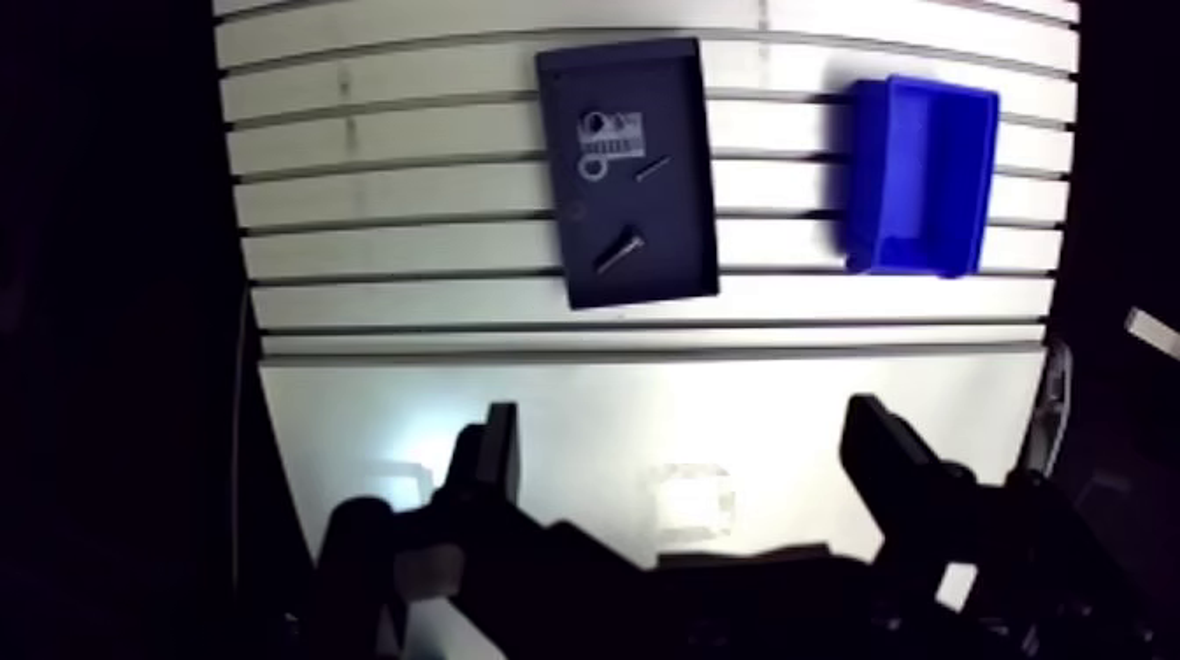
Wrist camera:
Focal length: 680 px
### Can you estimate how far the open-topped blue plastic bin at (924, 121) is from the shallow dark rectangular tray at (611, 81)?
27.6 centimeters

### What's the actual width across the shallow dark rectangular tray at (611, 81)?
12.7 centimeters

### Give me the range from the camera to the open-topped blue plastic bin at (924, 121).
50.4 centimeters

